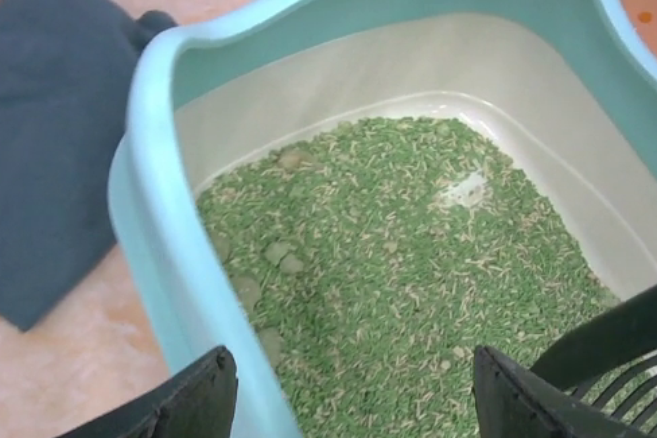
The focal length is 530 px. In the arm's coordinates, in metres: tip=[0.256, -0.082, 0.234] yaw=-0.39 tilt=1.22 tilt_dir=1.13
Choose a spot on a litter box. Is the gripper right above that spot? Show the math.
Litter box: pixel (529, 54)
Going straight down, the gripper lands at: (315, 426)
Error right in the image ≈ 0.144 m
Error up in the image ≈ 0.259 m
Image right, in the arm's axes = (cos(yaw), sin(yaw)) = (cos(-0.39), sin(-0.39)) = (0.925, -0.380)
Image up, in the arm's axes = (-sin(yaw), cos(yaw)) = (0.380, 0.925)
Move = error right × image right + error up × image up = 0.144 × (0.925, -0.380) + 0.259 × (0.380, 0.925) = (0.232, 0.185) m
Goal = tip + move = (0.256, -0.082) + (0.232, 0.185) = (0.488, 0.103) m
Distance to move = √(0.232² + 0.185²) = 0.297 m
Lined up (within 0.02 m)? 0.297 ≥ 0.02, so no
